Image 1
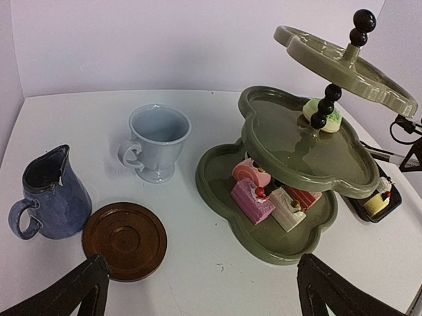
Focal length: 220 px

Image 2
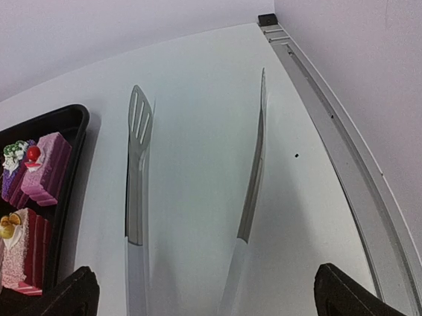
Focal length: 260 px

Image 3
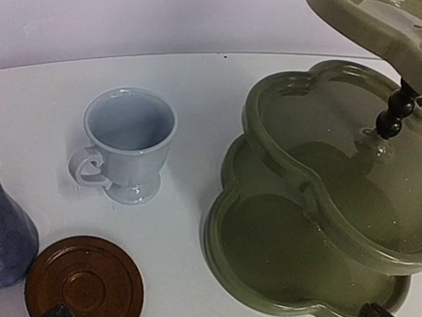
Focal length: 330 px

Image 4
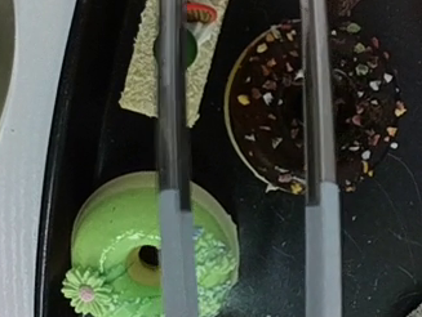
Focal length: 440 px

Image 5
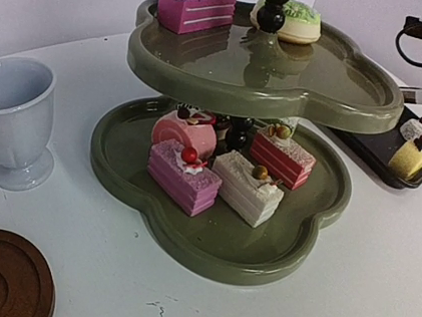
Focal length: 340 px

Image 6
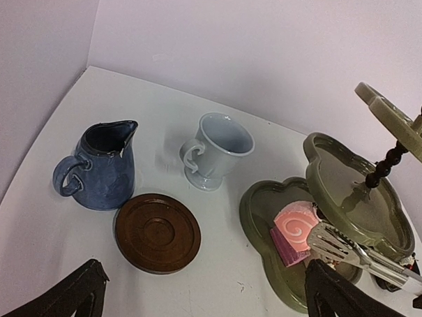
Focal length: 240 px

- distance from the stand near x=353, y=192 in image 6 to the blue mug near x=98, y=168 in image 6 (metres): 0.327
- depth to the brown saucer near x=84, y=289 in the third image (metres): 0.267
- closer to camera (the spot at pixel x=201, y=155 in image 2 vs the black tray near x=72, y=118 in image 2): spot at pixel x=201, y=155 in image 2
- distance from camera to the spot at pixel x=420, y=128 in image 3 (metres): 0.298
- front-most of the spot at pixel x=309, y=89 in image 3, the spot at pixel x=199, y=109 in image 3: spot at pixel x=309, y=89 in image 3
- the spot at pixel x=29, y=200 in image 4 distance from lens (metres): 0.191
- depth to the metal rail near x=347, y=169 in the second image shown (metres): 0.195
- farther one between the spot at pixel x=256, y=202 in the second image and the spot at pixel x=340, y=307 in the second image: spot at pixel x=256, y=202 in the second image
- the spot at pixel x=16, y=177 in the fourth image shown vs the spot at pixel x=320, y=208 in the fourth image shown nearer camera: spot at pixel x=320, y=208 in the fourth image shown
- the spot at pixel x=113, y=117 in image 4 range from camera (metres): 0.184
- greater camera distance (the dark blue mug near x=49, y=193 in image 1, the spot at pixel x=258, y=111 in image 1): spot at pixel x=258, y=111 in image 1
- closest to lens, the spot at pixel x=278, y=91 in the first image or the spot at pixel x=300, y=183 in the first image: spot at pixel x=300, y=183 in the first image
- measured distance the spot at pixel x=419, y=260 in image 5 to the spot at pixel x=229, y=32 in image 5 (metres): 0.315
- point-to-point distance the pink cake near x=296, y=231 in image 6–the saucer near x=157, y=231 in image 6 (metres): 0.179
